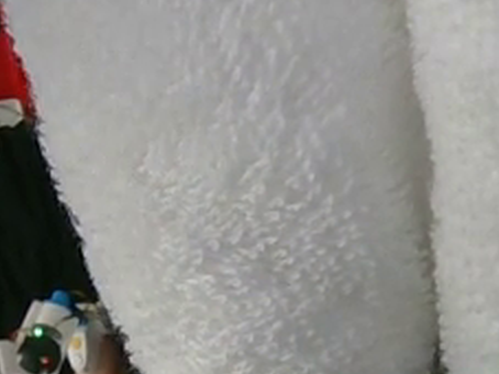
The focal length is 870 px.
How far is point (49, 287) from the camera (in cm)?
108.0
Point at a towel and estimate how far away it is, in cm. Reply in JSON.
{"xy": [203, 12], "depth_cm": 8.8}
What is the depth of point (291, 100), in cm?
9.1
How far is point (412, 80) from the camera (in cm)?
9.6
